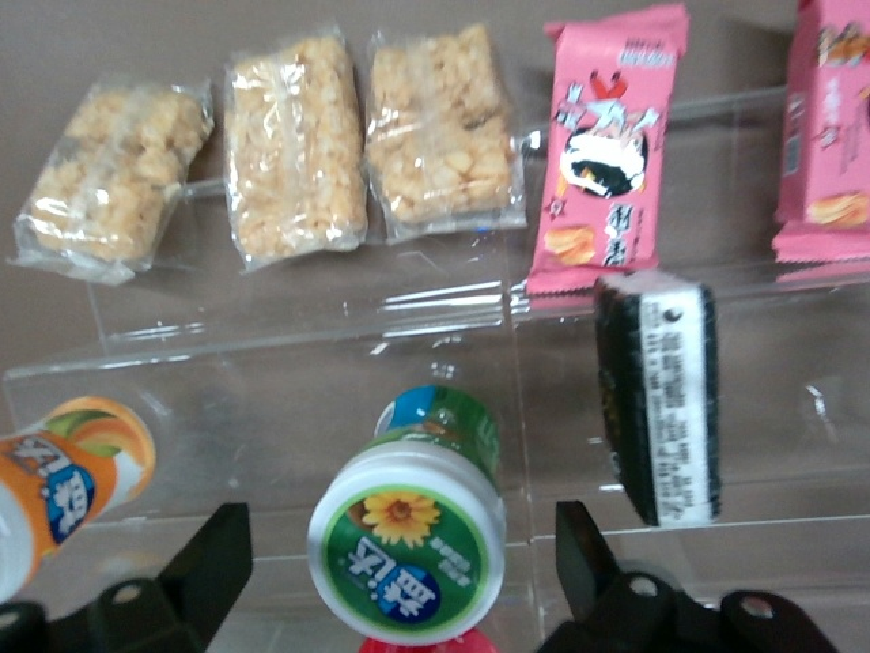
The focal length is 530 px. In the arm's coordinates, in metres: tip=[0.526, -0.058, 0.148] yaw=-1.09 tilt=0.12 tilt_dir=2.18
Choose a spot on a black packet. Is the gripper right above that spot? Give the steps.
Black packet: pixel (658, 395)
Spot straight below the gripper: (408, 507)
Gap right in the picture ≈ 0.074 m
Gap up in the picture ≈ 0.031 m
Picture right, in the arm's axes = (cos(yaw), sin(yaw)) = (cos(-1.09), sin(-1.09)) = (0.462, -0.887)
Picture up, in the arm's axes = (-sin(yaw), cos(yaw)) = (0.887, 0.462)
Move = gap right × picture right + gap up × picture up = 0.074 × (0.462, -0.887) + 0.031 × (0.887, 0.462) = (0.062, -0.051) m
Target = tip + move = (0.526, -0.058) + (0.062, -0.051) = (0.588, -0.109) m
Distance to move = √(0.062² + (-0.051)²) = 0.080 m
Lined up (within 0.02 m)? 0.080 ≥ 0.02, so no
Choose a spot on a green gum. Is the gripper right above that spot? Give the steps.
Green gum: pixel (408, 533)
Spot straight below the gripper: (408, 507)
Gap right in the picture ≈ 0.004 m
Gap up in the picture ≈ 0.000 m
Picture right, in the arm's axes = (cos(yaw), sin(yaw)) = (cos(-1.09), sin(-1.09)) = (0.462, -0.887)
Picture up, in the arm's axes = (-sin(yaw), cos(yaw)) = (0.887, 0.462)
Move = gap right × picture right + gap up × picture up = 0.004 × (0.462, -0.887) + 0.000 × (0.887, 0.462) = (0.002, -0.004) m
Target = tip + move = (0.526, -0.058) + (0.002, -0.004) = (0.528, -0.062) m
Distance to move = √(0.002² + (-0.004)²) = 0.004 m
Lined up (within 0.02 m)? 0.004 < 0.02, so yes
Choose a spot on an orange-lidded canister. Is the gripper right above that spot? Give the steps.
Orange-lidded canister: pixel (61, 476)
Spot straight below the gripper: (408, 507)
Gap right in the picture ≈ -0.128 m
Gap up in the picture ≈ -0.002 m
Picture right, in the arm's axes = (cos(yaw), sin(yaw)) = (cos(-1.09), sin(-1.09)) = (0.462, -0.887)
Picture up, in the arm's axes = (-sin(yaw), cos(yaw)) = (0.887, 0.462)
Move = gap right × picture right + gap up × picture up = -0.128 × (0.462, -0.887) + (-0.002) × (0.887, 0.462) = (-0.061, 0.113) m
Target = tip + move = (0.526, -0.058) + (-0.061, 0.113) = (0.465, 0.055) m
Distance to move = √((-0.061)² + 0.113²) = 0.128 m
Lined up (within 0.02 m)? 0.128 ≥ 0.02, so no
